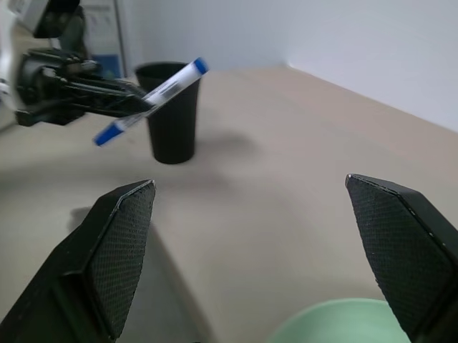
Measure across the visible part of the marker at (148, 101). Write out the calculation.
Physical size ~ 1.6 cm
Edges: (145, 96), (155, 111)
Size in pixels = sqrt((155 - 145)**2 + (111 - 96)**2) = 18 px
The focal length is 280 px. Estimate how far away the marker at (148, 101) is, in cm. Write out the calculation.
Depth = focal length * physical size / size in pixels = 280 * 1.6 / 18 = 24.9 cm
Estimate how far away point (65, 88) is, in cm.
24.2
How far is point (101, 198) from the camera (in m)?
0.079
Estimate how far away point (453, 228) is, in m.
0.064
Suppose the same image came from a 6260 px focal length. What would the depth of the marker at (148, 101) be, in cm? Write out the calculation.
Depth = focal length * physical size / size in pixels = 6260 * 1.6 / 18 = 556.4 cm
